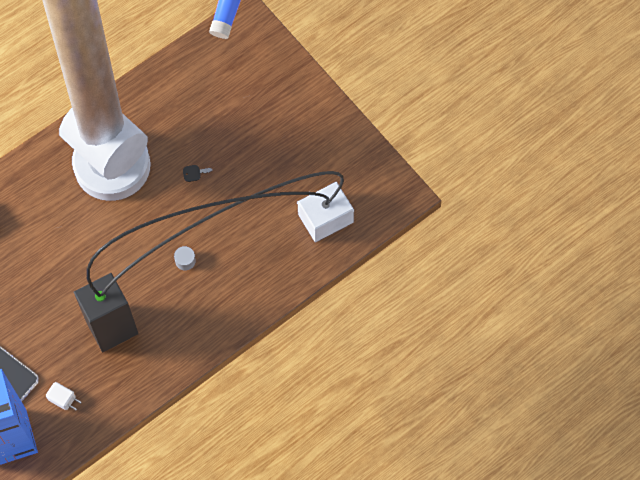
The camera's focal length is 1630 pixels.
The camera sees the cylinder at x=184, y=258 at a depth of 256 cm.
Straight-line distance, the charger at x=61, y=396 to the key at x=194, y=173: 43 cm.
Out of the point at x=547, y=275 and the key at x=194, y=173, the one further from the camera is the point at x=547, y=275.
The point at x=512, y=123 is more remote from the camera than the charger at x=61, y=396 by 118 cm.
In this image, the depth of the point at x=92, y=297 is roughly 241 cm.
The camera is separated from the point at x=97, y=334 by 245 cm.
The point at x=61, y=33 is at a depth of 220 cm.
